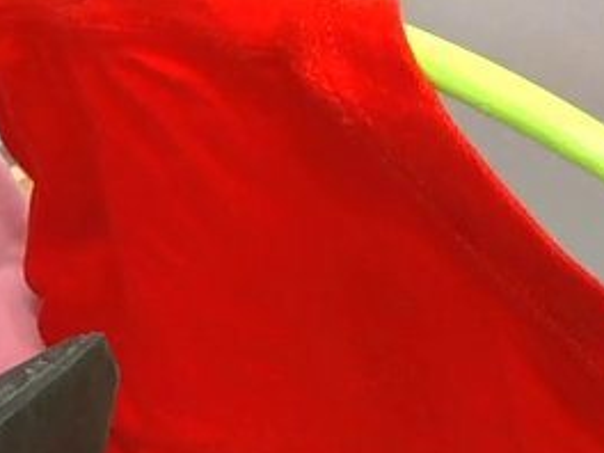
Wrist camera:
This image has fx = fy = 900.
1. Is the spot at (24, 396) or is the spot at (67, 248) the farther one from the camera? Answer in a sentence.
The spot at (67, 248) is more distant.
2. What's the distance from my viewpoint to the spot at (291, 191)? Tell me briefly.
0.224 metres or so.
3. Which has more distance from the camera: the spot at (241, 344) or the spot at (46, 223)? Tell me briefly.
Looks like the spot at (46, 223).
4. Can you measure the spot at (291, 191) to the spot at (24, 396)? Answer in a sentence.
It's about 0.117 metres.
